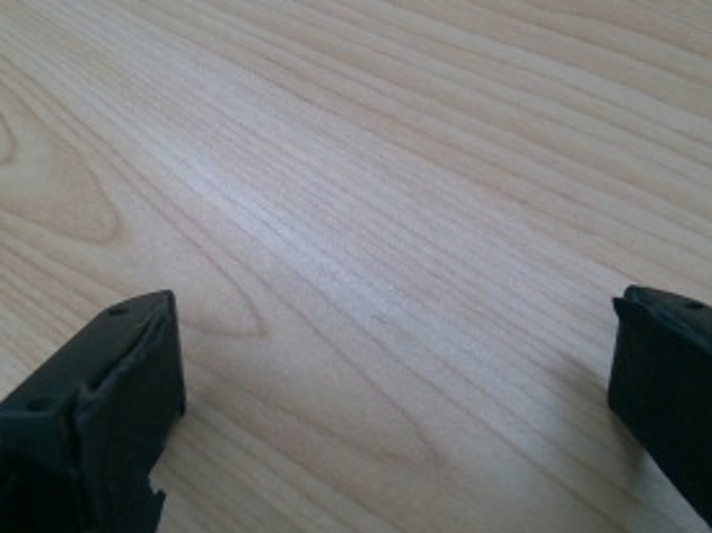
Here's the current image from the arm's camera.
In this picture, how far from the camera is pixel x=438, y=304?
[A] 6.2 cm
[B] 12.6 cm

B

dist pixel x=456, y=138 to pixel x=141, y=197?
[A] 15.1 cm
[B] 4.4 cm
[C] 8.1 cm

C

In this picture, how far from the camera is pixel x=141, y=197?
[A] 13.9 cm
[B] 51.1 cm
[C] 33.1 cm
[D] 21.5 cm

A

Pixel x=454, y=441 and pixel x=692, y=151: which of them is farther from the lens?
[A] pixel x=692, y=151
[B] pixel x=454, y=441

A

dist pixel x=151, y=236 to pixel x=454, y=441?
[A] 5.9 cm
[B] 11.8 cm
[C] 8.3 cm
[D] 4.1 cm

C

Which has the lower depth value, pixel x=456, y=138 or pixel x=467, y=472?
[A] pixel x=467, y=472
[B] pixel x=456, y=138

A

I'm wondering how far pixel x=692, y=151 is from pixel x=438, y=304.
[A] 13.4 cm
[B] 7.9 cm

B

